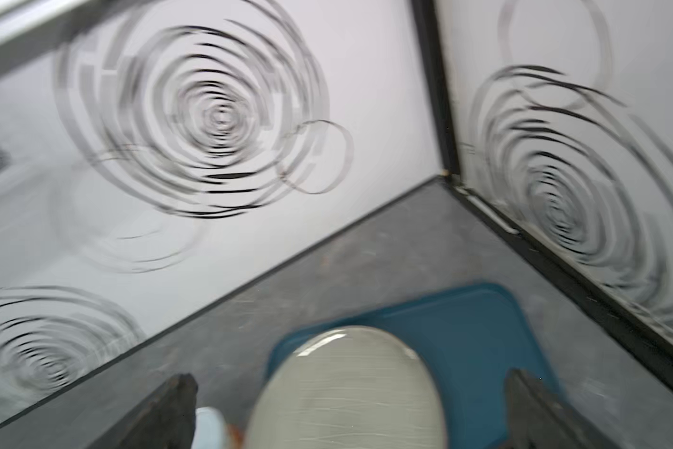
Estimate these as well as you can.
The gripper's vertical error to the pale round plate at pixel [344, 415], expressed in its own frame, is 0.240 m down.
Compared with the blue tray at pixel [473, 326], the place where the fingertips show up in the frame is lower.
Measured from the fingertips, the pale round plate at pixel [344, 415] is 0.279 m away.
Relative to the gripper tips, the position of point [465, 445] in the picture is lower.
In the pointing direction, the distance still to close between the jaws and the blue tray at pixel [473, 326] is 0.198 m.
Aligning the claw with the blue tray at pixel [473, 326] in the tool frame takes 0.132 m to the right and 0.180 m down.
